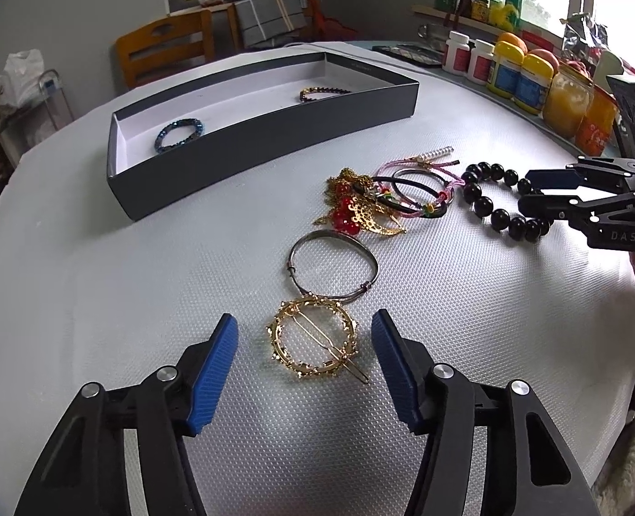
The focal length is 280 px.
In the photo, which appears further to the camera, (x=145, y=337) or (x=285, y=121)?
(x=285, y=121)

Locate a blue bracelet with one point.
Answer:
(179, 133)

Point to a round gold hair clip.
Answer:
(278, 338)

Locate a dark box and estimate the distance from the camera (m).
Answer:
(261, 149), 0.194 m

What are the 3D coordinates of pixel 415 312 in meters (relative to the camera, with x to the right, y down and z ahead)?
(0.049, 0.027, 0.131)

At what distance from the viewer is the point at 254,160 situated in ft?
0.648

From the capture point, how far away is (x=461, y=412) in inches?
2.27

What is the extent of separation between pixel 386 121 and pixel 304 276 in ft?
0.637

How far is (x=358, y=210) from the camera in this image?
0.514 feet

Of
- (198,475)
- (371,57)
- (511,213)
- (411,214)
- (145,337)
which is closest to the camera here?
(198,475)

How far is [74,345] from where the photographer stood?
0.111 metres

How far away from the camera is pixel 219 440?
3.67 inches

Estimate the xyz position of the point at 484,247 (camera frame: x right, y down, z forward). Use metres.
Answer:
(0.107, -0.006, 0.156)

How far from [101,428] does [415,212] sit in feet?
0.555

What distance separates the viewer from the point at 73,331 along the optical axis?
0.379 ft

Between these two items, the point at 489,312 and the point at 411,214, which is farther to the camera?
the point at 411,214

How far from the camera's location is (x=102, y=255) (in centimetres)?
15.0

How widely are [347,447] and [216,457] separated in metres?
0.054

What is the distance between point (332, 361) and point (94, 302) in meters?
0.144

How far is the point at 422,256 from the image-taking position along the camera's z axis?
0.152 m

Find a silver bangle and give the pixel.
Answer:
[329,233]
